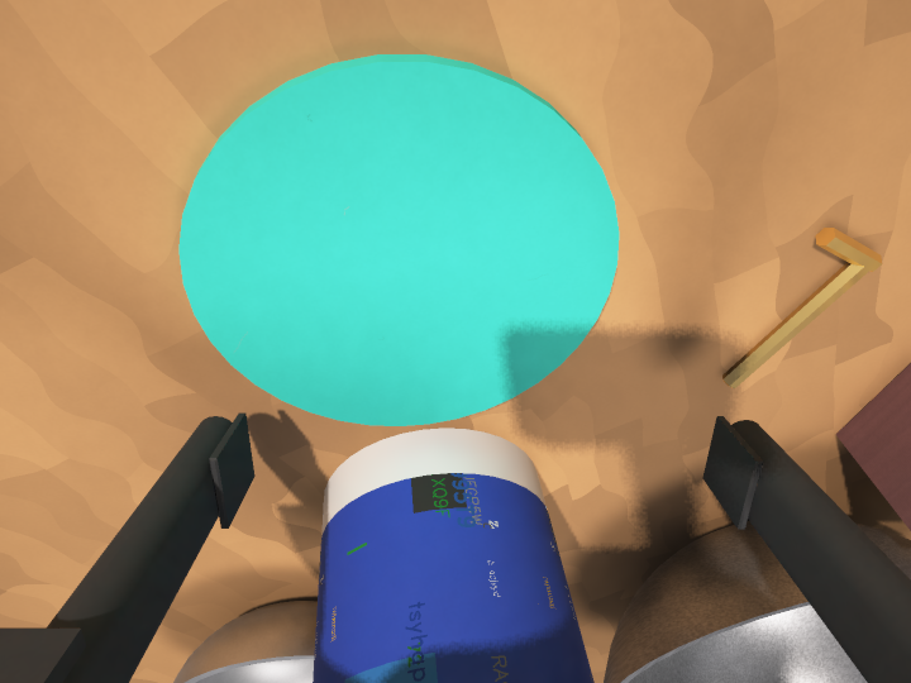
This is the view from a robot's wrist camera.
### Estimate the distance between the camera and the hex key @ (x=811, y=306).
The range from the camera to the hex key @ (x=811, y=306) is 13.9 centimetres.

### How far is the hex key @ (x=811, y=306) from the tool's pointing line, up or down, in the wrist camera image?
In the end effector frame, the vertical misalignment between the approach axis and the hex key @ (x=811, y=306) is 2.7 centimetres up.

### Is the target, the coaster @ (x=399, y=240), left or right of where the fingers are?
From the hand's current position, the coaster @ (x=399, y=240) is to the left.

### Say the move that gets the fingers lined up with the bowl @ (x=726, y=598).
Lining up the fingers on the bowl @ (x=726, y=598) means moving them 7.6 centimetres to the right and 6.6 centimetres down.

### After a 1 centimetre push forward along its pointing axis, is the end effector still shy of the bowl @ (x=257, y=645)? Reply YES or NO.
YES

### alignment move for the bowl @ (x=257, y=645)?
Lining the jaws up with the bowl @ (x=257, y=645) requires a translation of 6.9 centimetres to the left and 8.8 centimetres down.

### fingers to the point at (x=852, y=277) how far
From the fingertips, the distance to the point at (x=852, y=277) comes to 9.5 centimetres.

